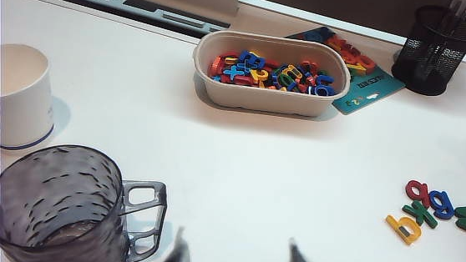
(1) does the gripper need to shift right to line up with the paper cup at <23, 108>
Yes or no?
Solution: no
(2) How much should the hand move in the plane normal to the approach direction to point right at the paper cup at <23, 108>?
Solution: It's 20.5 cm to the left and 9.1 cm down.
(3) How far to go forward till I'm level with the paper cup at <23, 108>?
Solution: 20.5 cm in the pointing direction.
